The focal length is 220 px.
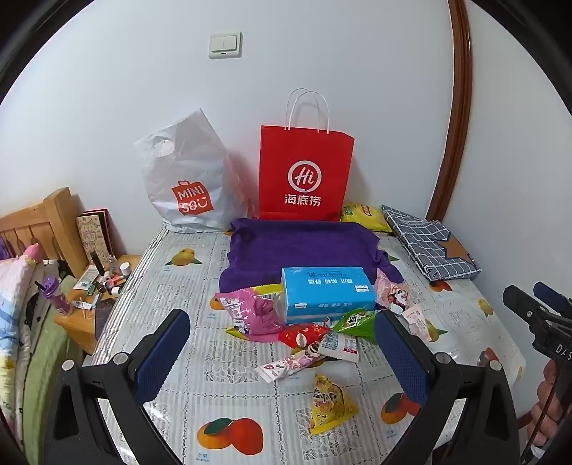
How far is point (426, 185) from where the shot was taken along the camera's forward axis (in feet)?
2.236

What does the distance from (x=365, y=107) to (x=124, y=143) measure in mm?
750

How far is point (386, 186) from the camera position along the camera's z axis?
68.1 centimetres

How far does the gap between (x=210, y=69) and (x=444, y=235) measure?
0.895m

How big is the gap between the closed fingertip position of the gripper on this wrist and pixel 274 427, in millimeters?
203

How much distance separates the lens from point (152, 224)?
0.678m

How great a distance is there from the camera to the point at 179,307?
0.356m

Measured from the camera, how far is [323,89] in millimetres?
486

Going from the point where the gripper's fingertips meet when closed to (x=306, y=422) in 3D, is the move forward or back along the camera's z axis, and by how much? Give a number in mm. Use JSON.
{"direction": "forward", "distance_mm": 83}

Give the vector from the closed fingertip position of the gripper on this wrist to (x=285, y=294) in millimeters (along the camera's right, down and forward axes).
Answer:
(6, 38, 212)

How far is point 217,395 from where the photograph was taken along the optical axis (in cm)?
23.5

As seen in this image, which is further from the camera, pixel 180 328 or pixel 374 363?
pixel 374 363

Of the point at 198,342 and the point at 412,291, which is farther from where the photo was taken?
the point at 412,291

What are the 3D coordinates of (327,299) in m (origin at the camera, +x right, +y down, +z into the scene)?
(0.070, 0.079, 0.330)

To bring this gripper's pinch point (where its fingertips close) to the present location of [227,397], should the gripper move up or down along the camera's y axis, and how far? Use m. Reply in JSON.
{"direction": "down", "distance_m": 0.162}

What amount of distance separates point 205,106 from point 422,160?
0.732 metres

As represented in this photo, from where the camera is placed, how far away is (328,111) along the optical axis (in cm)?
52.7

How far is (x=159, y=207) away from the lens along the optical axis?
503mm

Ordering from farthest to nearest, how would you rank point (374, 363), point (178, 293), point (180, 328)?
point (178, 293)
point (374, 363)
point (180, 328)

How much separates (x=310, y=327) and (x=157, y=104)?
2.226ft

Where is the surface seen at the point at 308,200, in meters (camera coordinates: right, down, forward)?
(0.069, -0.125, 0.565)

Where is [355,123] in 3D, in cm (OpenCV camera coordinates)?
(21.7, -37.1, 54.9)

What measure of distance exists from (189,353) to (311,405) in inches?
7.47

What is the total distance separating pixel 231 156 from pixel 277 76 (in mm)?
269

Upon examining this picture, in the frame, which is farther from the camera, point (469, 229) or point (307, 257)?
point (469, 229)

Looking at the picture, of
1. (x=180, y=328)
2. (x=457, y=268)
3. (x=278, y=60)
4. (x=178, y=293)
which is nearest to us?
(x=180, y=328)

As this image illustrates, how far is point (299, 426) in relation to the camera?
208 mm
